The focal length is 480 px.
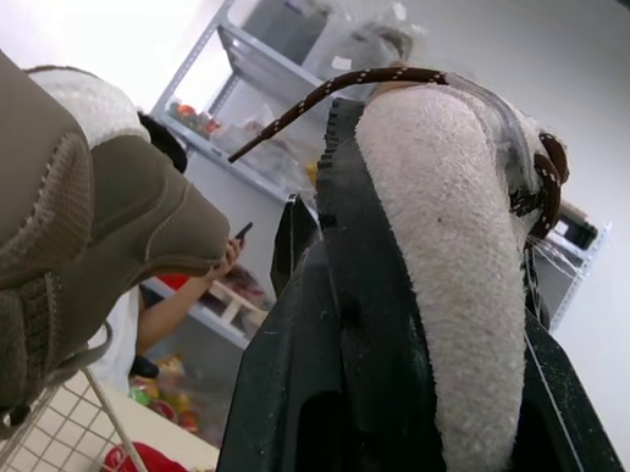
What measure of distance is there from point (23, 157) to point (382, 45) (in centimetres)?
159.4

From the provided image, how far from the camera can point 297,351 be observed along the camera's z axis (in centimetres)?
6.2

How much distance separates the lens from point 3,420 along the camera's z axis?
185 millimetres

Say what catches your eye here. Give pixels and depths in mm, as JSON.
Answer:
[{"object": "shoe", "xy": [457, 244], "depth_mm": 57}]

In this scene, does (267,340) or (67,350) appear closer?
(267,340)

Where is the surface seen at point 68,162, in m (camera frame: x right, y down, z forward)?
(-0.040, -0.012, 0.081)

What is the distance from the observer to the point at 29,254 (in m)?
0.08

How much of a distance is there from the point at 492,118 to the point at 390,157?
2.6 cm

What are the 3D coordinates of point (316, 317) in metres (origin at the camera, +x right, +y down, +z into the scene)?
(0.000, 0.011, 0.065)

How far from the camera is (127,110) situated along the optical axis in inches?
8.32

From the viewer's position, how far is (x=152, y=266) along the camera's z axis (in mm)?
213

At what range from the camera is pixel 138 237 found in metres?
0.21

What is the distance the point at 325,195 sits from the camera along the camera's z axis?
6.9 cm

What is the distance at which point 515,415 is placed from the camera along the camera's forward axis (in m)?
0.06

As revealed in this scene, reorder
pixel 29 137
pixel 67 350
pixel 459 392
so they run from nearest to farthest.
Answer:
pixel 459 392, pixel 29 137, pixel 67 350

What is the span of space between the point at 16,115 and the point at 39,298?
0.428 ft

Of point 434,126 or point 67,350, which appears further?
point 67,350
